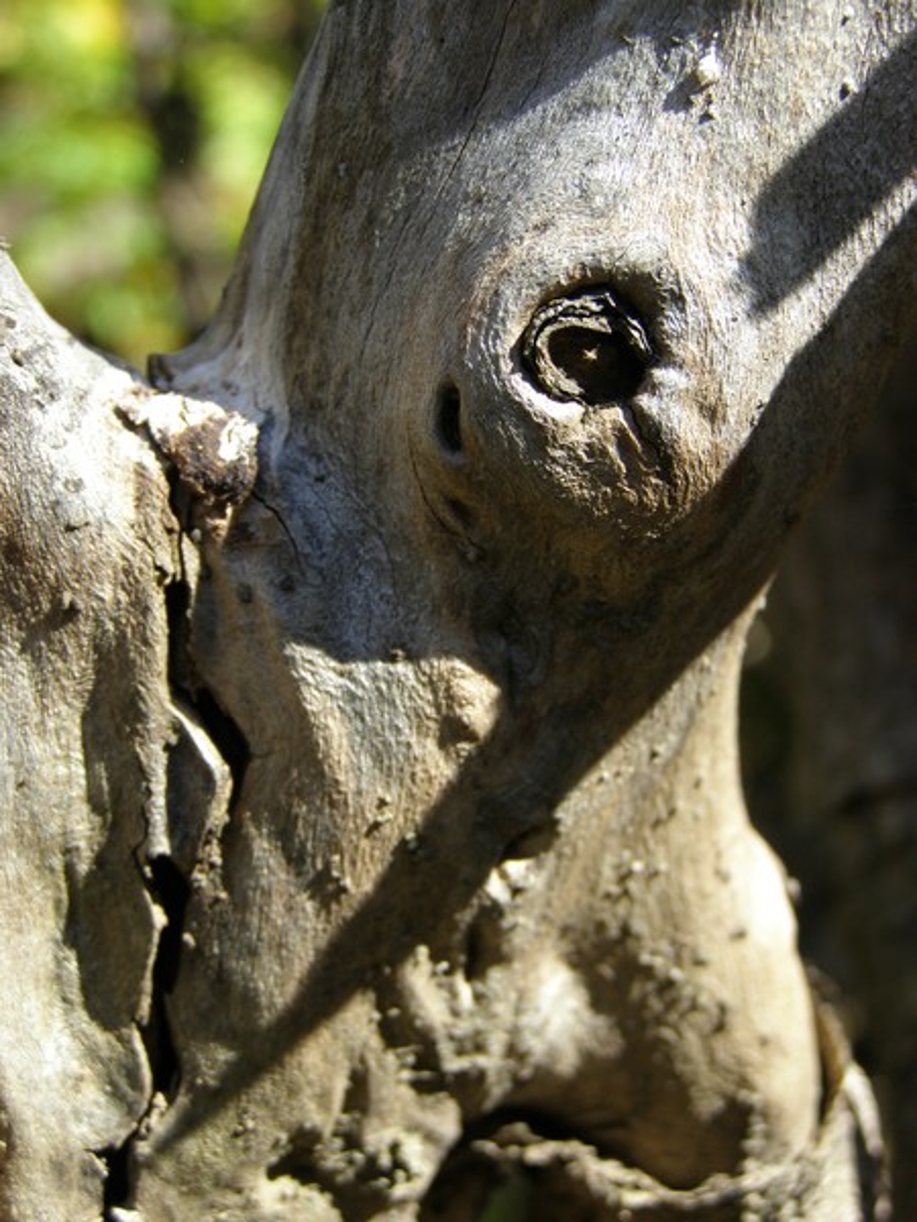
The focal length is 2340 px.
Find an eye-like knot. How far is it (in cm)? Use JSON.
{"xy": [585, 349], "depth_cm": 45.0}
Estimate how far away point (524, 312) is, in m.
0.450
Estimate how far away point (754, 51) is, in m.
0.461
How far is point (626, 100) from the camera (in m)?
0.463
